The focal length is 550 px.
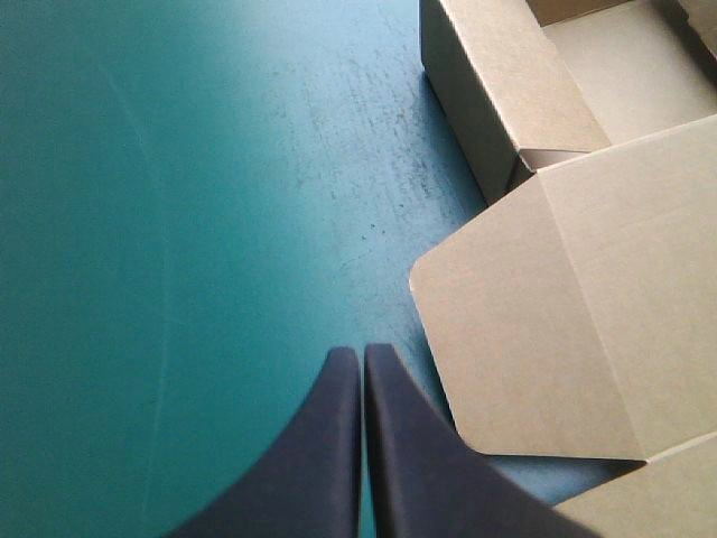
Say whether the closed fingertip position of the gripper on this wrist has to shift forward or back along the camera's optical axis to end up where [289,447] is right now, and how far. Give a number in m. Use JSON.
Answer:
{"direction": "back", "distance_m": 0.041}

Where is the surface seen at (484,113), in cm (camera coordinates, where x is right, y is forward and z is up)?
(9.1, 38.8, 8.9)

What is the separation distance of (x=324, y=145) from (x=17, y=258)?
0.281 m

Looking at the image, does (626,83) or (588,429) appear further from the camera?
(626,83)

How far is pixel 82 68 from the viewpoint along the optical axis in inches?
22.68

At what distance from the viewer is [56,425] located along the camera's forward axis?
0.410 metres

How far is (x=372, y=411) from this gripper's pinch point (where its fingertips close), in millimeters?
26

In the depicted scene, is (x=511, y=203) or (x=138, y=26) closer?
(x=511, y=203)

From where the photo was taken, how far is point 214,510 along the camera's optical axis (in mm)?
64

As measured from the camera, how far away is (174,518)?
374 mm

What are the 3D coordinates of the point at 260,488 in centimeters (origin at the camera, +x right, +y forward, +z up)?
(-1.2, 6.9, -3.1)

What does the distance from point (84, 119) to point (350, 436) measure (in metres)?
0.550

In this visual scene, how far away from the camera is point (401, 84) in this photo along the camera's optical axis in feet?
1.715

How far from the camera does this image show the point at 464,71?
0.405 meters

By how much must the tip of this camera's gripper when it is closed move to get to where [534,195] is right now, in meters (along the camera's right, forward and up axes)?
(0.106, 0.210, 0.059)

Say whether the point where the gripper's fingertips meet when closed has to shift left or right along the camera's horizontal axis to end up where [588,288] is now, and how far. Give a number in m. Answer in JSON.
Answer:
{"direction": "right", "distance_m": 0.132}

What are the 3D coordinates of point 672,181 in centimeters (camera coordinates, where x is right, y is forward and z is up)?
(18.9, 33.3, 3.6)

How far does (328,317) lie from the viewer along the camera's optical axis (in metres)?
0.426

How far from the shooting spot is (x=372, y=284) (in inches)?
17.10

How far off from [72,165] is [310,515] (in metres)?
0.534

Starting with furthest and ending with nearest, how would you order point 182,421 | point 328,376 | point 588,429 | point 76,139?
point 76,139, point 182,421, point 588,429, point 328,376

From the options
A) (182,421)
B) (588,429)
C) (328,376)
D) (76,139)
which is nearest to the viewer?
(328,376)

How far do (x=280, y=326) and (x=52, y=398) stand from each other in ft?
0.584

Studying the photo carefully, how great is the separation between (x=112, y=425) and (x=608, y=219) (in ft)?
1.197

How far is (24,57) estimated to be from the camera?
59.3cm

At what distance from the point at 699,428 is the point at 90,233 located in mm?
466

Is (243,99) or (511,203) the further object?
(243,99)
